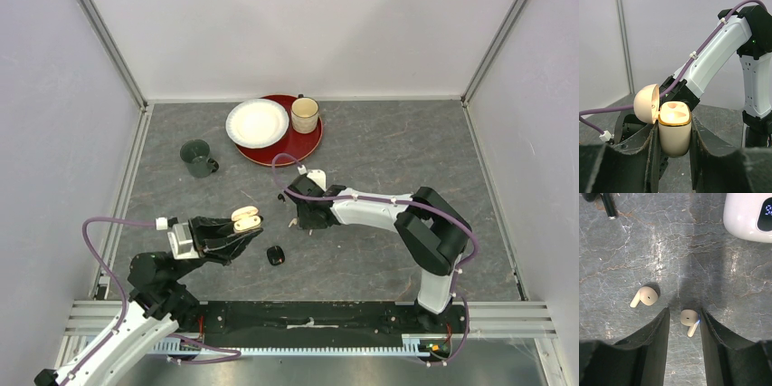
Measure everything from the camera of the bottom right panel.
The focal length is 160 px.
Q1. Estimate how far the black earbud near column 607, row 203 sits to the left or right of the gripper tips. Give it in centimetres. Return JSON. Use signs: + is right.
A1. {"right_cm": -5.9}

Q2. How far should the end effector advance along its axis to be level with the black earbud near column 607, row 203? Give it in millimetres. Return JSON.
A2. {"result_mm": 49}

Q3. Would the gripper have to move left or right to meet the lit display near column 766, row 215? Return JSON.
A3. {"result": "right"}

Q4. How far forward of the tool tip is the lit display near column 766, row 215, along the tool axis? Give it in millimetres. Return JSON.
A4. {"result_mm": 16}

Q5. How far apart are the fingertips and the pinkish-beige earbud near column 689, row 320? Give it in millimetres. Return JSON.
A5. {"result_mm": 9}

